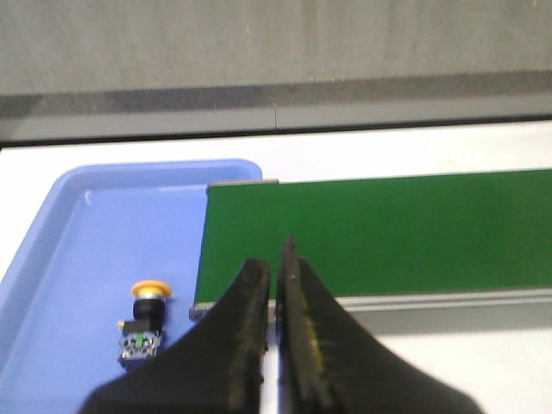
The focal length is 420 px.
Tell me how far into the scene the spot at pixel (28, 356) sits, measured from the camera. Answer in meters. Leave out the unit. 0.398
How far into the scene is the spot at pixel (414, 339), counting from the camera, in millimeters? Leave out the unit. 394
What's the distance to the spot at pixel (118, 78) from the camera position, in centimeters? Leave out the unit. 61.0
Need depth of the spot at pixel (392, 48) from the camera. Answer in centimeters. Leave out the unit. 61.2
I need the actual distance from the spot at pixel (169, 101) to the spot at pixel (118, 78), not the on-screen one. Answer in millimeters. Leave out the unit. 88
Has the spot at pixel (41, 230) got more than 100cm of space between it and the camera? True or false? False.
